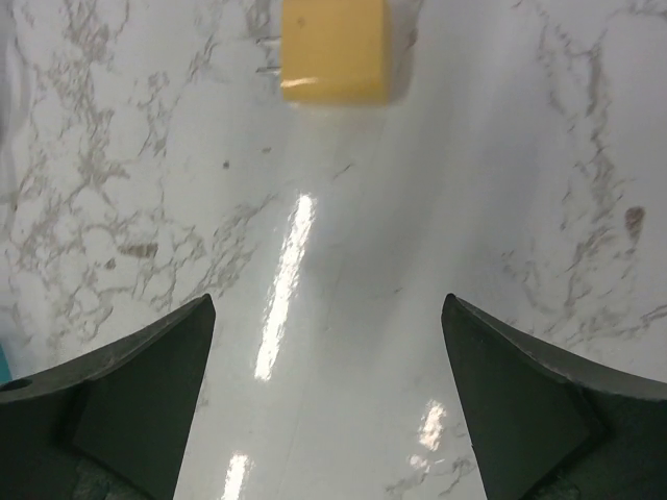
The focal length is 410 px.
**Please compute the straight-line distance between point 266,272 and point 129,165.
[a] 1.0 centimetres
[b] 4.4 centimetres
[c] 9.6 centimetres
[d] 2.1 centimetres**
c

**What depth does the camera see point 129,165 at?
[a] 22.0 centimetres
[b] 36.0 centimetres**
a

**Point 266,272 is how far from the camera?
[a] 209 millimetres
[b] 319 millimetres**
a

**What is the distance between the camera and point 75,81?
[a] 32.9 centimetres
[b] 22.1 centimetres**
b

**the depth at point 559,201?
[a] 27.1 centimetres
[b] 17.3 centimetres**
b

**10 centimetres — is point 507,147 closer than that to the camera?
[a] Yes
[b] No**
b

